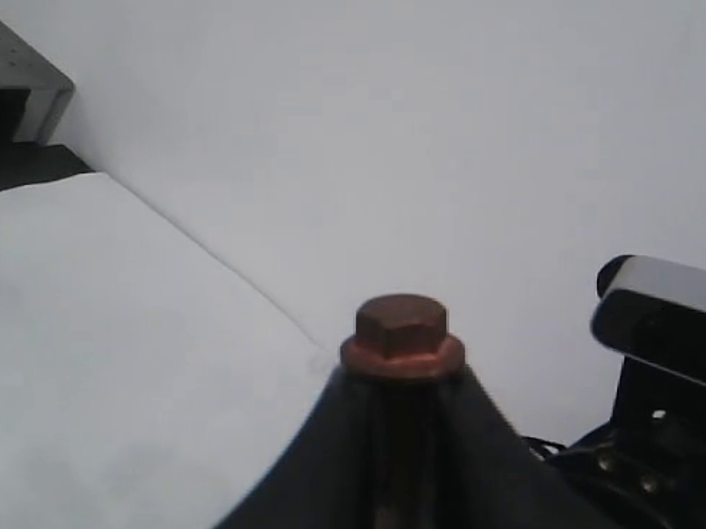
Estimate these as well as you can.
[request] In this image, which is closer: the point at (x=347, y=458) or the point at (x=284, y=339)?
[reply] the point at (x=347, y=458)
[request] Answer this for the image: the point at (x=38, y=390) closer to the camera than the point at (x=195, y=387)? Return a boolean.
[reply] true
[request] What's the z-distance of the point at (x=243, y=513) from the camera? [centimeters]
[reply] 7.7 cm
